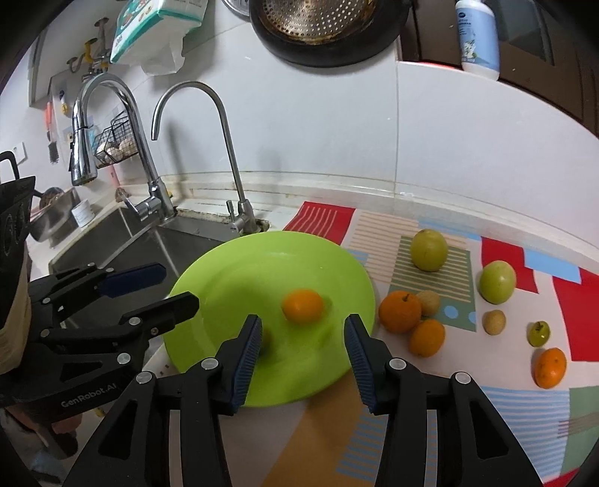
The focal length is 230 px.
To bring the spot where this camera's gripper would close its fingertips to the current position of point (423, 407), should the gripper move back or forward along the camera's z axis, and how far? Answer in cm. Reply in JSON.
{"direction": "back", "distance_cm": 7.7}

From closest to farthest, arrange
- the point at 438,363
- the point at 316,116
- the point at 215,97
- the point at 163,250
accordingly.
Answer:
the point at 438,363, the point at 215,97, the point at 316,116, the point at 163,250

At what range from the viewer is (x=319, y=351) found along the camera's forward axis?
18.2cm

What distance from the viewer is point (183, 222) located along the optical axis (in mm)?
457

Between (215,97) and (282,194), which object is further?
(282,194)

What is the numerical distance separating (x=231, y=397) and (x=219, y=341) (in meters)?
0.152

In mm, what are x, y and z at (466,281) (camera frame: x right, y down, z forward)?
(199, 29, 229)

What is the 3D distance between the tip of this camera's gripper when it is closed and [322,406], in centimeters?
8.5

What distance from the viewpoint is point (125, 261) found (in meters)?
0.384

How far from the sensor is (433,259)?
0.231 meters

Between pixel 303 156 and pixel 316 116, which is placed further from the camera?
pixel 303 156

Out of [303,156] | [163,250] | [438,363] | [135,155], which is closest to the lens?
[438,363]

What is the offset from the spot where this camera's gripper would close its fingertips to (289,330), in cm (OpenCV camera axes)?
(-1.3, 3.2, 7.9)

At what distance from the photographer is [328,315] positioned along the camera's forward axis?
0.705 feet

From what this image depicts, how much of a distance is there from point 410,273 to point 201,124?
473mm

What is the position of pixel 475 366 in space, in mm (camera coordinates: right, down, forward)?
(160, 100, 151)

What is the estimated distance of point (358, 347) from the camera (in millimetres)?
90

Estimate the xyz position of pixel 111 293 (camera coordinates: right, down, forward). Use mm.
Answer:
(-141, 27, 125)

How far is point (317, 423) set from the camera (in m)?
0.143

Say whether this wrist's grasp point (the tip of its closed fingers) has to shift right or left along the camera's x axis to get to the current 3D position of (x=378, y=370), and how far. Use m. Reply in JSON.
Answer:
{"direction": "right", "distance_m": 0.027}

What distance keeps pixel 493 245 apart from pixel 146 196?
920mm

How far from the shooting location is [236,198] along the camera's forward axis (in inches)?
17.86

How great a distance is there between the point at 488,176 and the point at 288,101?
0.320 metres

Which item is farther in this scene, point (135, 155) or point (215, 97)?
point (135, 155)

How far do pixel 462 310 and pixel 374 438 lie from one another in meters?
0.161

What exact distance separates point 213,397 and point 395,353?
16.9cm

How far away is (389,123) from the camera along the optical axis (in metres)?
0.263
